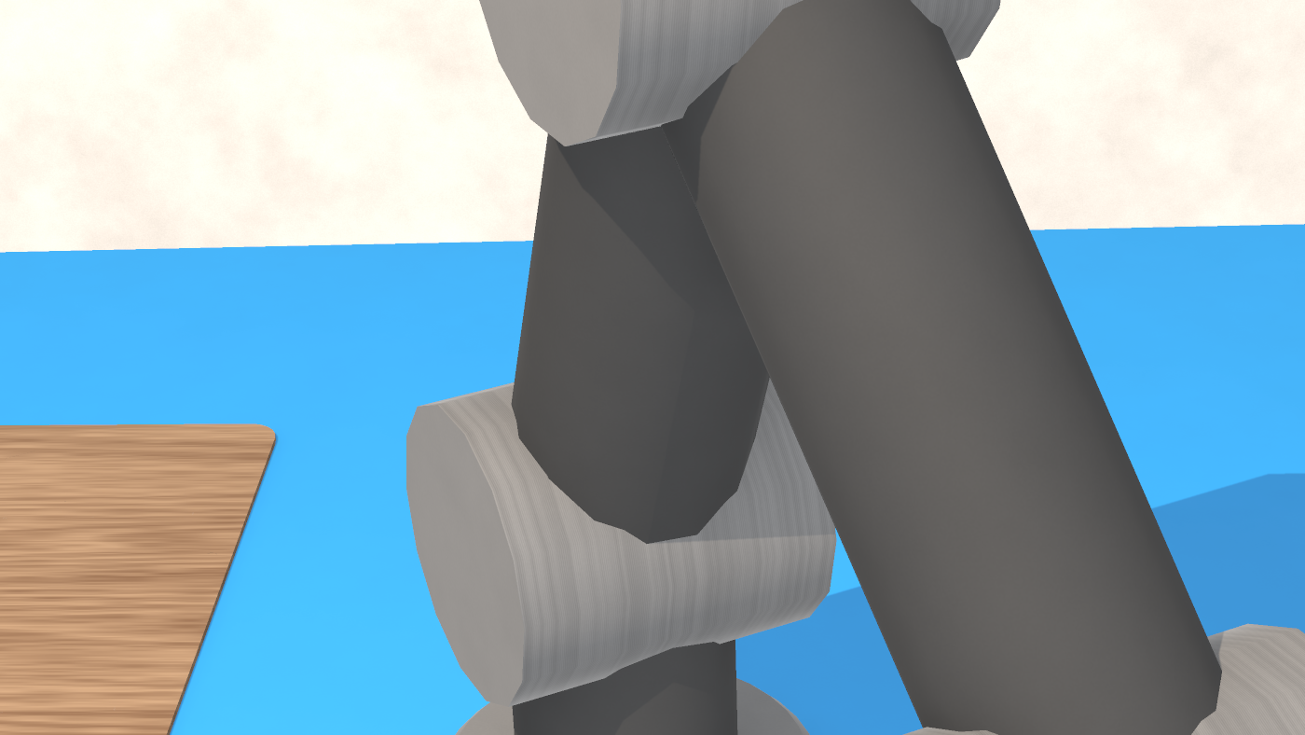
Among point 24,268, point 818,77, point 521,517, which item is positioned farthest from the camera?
point 24,268

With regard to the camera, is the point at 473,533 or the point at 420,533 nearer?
the point at 473,533

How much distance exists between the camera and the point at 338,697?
3.540ft

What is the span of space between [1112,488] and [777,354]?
0.320 ft

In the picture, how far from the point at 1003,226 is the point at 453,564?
287mm

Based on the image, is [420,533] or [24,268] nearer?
[420,533]

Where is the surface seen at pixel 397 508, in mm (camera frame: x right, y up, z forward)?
(-119, -66, 1215)

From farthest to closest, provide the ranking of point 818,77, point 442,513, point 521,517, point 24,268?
point 24,268 > point 442,513 > point 521,517 > point 818,77

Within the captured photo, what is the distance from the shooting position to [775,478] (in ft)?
2.917

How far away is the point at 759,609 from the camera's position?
906 mm

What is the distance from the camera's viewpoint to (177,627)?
1125mm

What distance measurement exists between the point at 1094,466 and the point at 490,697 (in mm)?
286

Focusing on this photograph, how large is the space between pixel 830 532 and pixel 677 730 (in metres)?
0.092

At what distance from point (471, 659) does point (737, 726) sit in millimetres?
123

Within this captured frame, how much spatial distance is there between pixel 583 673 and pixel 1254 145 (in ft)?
2.619

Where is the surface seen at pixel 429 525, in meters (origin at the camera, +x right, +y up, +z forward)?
(-0.080, -0.056, 0.931)

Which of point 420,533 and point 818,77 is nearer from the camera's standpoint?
point 818,77

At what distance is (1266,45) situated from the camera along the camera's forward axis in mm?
1523

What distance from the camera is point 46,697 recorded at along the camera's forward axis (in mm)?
1081

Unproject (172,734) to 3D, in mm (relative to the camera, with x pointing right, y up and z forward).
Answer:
(-195, -149, 1059)

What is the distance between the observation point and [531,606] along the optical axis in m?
0.858

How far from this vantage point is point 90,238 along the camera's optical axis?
5.244 ft

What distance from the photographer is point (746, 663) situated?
1091mm
